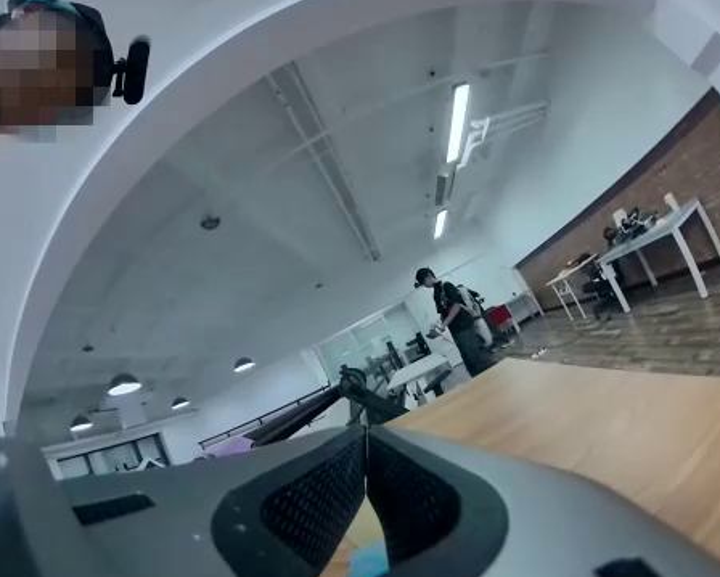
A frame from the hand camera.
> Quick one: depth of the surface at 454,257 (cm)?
594.6 cm.
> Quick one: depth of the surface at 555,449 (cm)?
31.2 cm.
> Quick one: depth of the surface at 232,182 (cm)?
256.5 cm.
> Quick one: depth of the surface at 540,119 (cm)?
262.4 cm.
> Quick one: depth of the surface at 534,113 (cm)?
251.7 cm.
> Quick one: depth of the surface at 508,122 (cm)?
255.8 cm.
